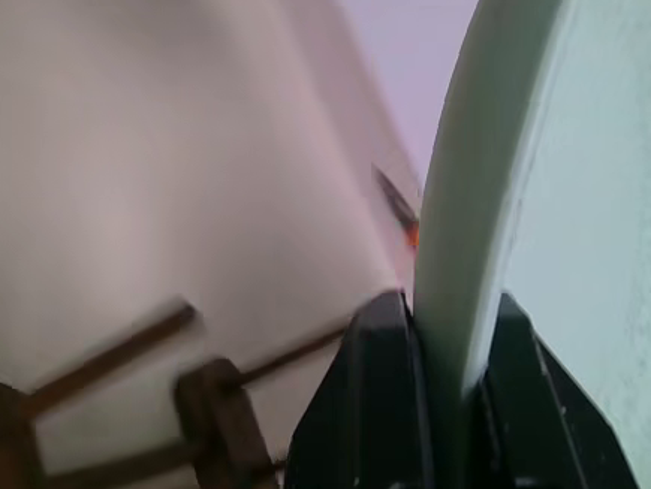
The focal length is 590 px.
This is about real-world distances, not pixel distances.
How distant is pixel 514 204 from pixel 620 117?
10.7cm

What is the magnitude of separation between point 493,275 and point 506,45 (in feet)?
0.088

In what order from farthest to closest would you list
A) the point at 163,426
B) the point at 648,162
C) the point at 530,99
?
the point at 163,426
the point at 648,162
the point at 530,99

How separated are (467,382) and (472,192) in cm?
2.2

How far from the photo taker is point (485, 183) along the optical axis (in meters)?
0.066

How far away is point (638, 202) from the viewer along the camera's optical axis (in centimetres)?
17.1

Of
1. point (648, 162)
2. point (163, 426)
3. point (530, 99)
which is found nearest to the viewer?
point (530, 99)

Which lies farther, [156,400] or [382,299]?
[156,400]

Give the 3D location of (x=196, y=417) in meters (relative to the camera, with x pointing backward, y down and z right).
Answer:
(-0.236, 0.069, -0.051)

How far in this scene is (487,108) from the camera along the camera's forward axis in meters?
0.068

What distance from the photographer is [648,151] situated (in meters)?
0.170

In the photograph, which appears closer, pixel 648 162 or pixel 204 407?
pixel 648 162

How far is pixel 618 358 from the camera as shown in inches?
6.98

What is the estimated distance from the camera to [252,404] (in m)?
0.283

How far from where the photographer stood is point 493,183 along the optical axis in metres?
0.065

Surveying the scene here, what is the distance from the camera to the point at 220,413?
0.241 meters

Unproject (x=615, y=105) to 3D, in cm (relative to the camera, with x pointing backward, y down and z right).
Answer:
(-14.8, -3.6, 7.4)

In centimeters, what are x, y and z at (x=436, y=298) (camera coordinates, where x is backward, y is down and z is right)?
(-7.0, 0.6, 1.3)

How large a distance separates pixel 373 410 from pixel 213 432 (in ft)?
0.623

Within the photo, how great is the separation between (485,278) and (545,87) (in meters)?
0.022

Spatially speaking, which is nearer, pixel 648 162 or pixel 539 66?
pixel 539 66

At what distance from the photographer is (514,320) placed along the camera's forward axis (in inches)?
2.88
